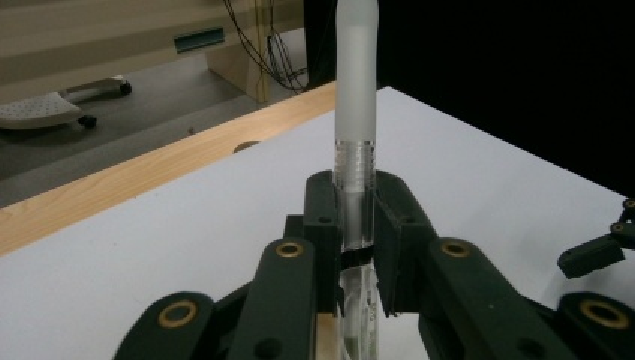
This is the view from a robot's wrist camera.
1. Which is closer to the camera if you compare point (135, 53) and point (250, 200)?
Point (250, 200)
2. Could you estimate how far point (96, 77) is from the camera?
114.1 centimetres
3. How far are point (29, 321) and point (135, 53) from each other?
120.4 centimetres
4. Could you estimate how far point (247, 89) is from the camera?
173.6 centimetres
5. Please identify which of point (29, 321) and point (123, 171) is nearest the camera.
Point (29, 321)
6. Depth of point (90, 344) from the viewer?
22.4 centimetres
